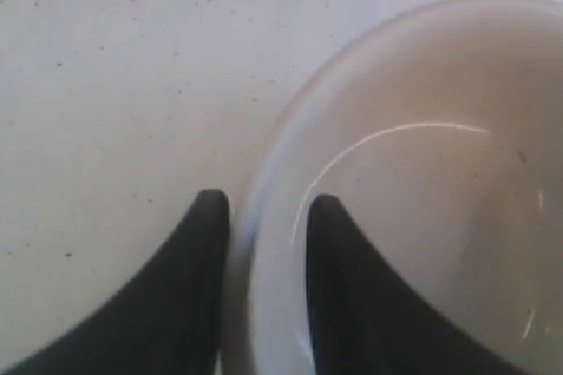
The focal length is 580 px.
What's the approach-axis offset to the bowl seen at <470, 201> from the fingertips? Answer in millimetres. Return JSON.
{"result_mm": 42}
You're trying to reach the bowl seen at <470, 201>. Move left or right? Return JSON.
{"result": "right"}
